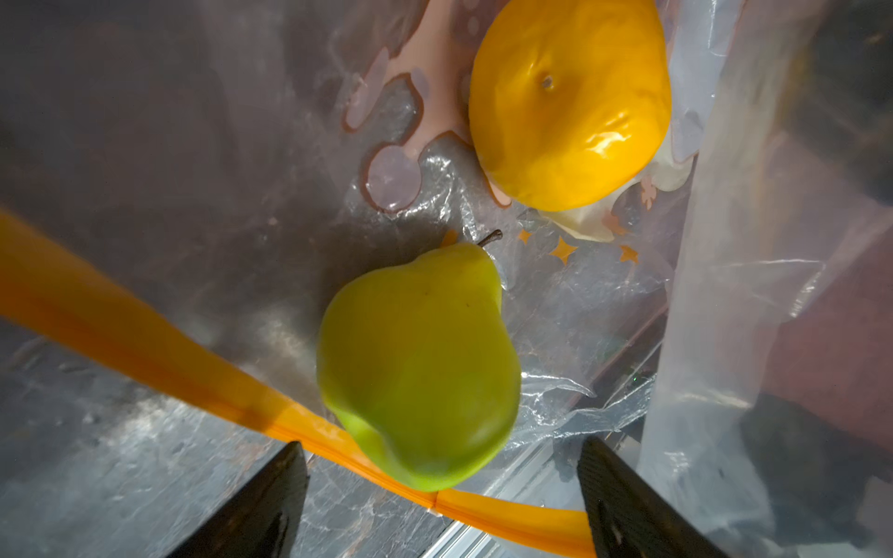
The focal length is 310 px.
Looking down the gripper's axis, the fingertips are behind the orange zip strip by 0.011 meters.
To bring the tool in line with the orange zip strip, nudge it left.
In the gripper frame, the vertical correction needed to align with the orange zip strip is 0.036 meters up.
